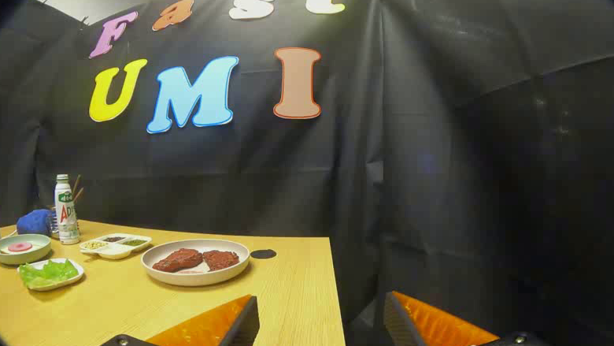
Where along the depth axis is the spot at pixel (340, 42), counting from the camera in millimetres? 624 millimeters
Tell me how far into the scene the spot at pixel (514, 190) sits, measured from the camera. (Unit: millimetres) 444 millimeters
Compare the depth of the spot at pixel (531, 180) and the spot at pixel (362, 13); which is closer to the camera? the spot at pixel (531, 180)
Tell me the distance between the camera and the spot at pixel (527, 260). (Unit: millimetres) 387 millimeters
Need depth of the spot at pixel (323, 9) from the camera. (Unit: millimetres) 611 millimeters
